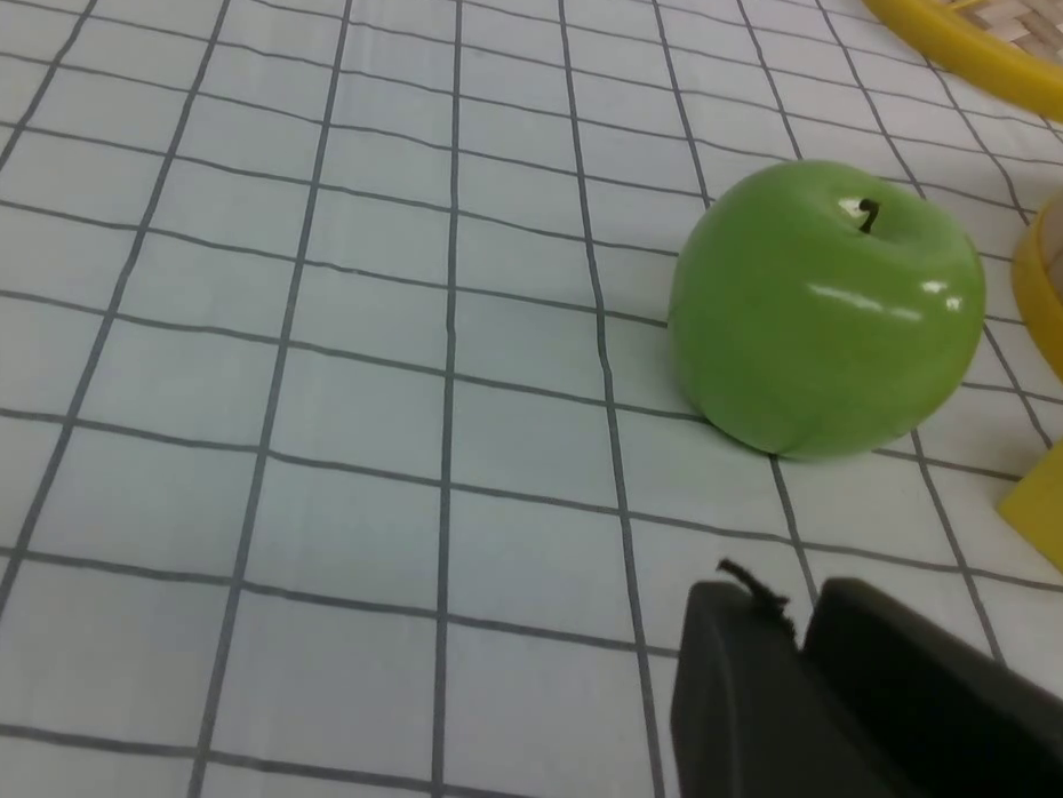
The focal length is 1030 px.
- true width of the green apple: 7.8 centimetres
- the green apple z-depth: 25.9 centimetres
